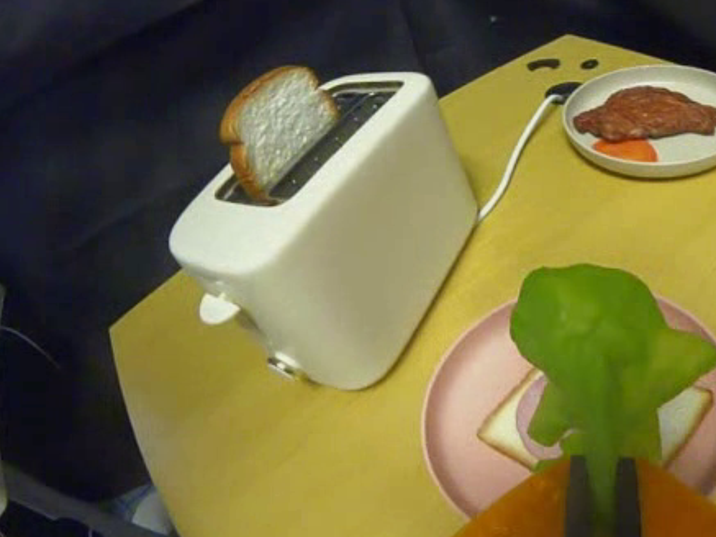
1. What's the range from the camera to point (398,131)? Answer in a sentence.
In this image, the depth of point (398,131) is roughly 35.8 cm.
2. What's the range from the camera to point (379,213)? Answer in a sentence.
In this image, the depth of point (379,213) is roughly 36.1 cm.
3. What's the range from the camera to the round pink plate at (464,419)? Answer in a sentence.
In this image, the depth of the round pink plate at (464,419) is roughly 33.8 cm.
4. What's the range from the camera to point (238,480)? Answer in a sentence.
In this image, the depth of point (238,480) is roughly 41.8 cm.
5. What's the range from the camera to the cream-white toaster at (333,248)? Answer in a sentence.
In this image, the depth of the cream-white toaster at (333,248) is roughly 33.6 cm.
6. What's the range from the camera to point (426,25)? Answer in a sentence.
In this image, the depth of point (426,25) is roughly 96.7 cm.
